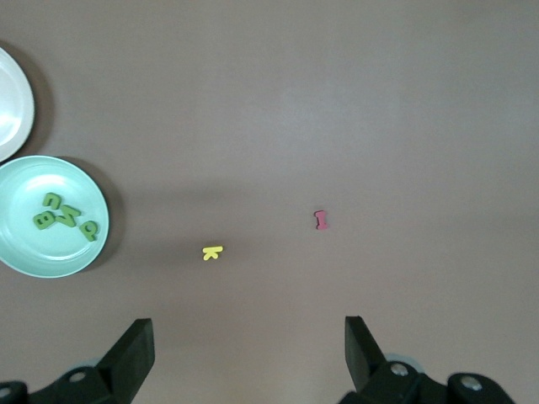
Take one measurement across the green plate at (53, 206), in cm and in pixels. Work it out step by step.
Physical size ≈ 19.7 cm
Edges: (54, 157), (54, 277)
Size in pixels = 277 - 157 = 120 px
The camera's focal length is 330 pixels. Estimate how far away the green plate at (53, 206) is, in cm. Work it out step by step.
Depth = focal length · physical size / size in pixels = 330 · 19.7 / 120 = 54.2 cm
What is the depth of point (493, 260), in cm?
59.9
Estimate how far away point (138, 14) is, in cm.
49.9
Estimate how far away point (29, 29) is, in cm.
49.4
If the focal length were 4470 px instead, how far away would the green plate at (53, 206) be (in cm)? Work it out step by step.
Depth = focal length · physical size / size in pixels = 4470 · 19.7 / 120 = 733.8 cm
